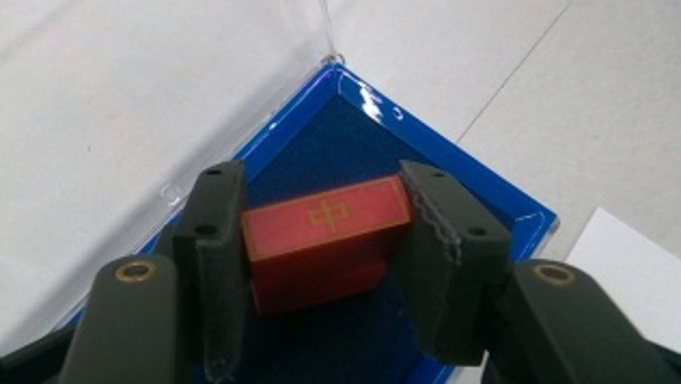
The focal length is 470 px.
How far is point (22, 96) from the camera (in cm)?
15.9
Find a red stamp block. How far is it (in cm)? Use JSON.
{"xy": [322, 240], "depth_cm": 9.4}
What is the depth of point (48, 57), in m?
0.165
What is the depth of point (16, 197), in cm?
14.7
